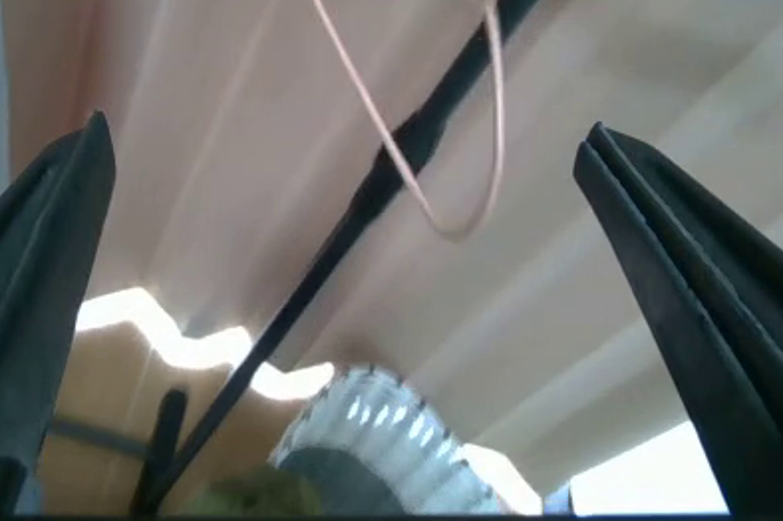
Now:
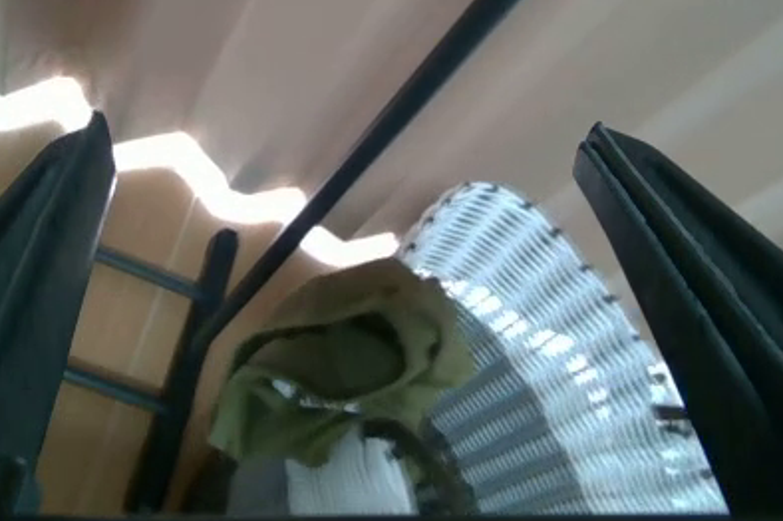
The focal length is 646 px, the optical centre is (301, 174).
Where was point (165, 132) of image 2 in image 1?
[125, 288]
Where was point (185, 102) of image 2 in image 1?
[143, 259]
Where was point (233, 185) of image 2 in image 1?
[185, 333]
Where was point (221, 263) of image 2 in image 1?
[175, 405]
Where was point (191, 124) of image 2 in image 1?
[147, 280]
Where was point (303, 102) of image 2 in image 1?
[238, 260]
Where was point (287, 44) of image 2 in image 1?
[218, 219]
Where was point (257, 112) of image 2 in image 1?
[201, 270]
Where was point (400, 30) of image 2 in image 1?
[306, 206]
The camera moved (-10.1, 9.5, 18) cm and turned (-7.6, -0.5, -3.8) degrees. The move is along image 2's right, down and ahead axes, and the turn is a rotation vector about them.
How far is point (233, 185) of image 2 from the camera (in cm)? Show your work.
Match in image 1: (185, 333)
Lens distortion: small
Corrected for the turn = (185, 333) rotated by (7.6, 0.5, 3.8) degrees = (186, 237)
Parallax in y = 237 - 185 = 52 px
Pixels from centre = 237 - 174 = 63 px
Depth = (focal length · move down - pixels from centre · move ahead) / parallax = (646 · 9.5 - 63 · 18) / 52 = (6137 - 1134) / 52 = 5003 / 52 = 96.2 cm
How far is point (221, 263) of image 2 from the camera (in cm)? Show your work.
Match in image 1: (175, 405)
Lens distortion: small
Corrected for the turn = (175, 405) rotated by (7.6, 0.5, 3.8) degrees = (174, 304)
Parallax in x = 174 - 221 = -47 px
Pixels from centre = 174 - 301 = -127 px
Depth = (focal length · move right - pixels from centre · move ahead) / parallax = (646 · (-10.1) - (-127) · 18) / (-47) = (-6524.6 - (-2286)) / (-47) = -4238.6 / (-47) = 90.2 cm
